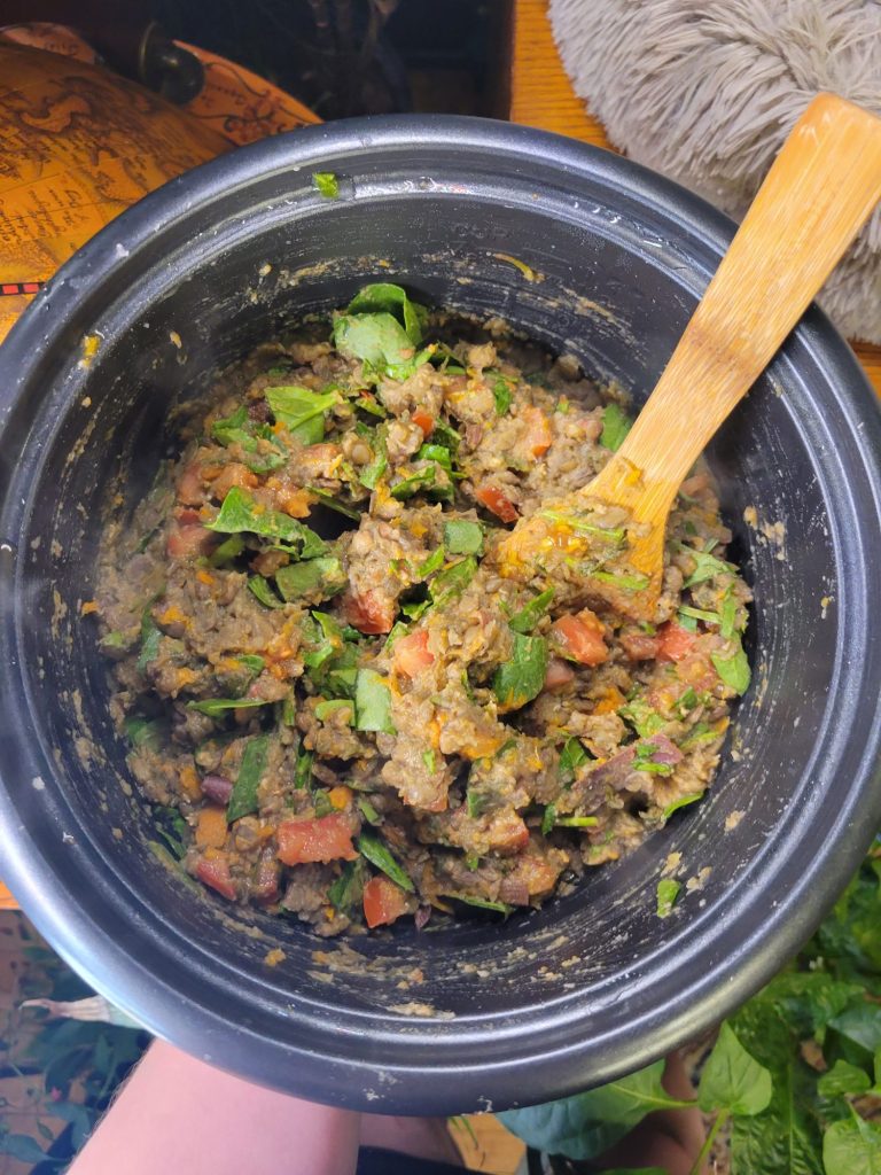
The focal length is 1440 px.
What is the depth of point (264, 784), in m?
0.453
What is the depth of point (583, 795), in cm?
45.8
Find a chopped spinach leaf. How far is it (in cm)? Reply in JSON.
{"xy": [265, 524], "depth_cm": 45.7}
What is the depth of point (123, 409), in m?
0.448
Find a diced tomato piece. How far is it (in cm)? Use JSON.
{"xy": [316, 840], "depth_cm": 45.1}
